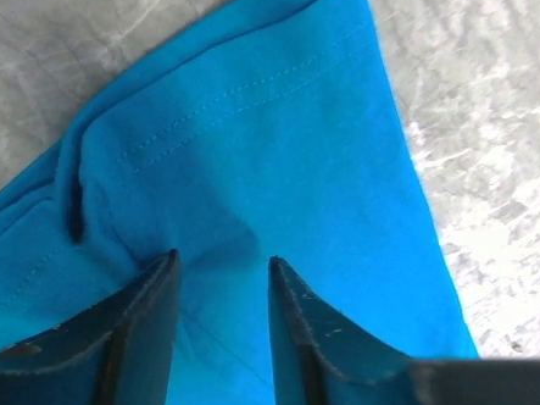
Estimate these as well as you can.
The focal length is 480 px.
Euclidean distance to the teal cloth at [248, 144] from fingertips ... 1.5 in.
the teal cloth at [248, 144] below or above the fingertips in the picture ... Above.
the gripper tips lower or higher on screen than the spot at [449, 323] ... Higher.
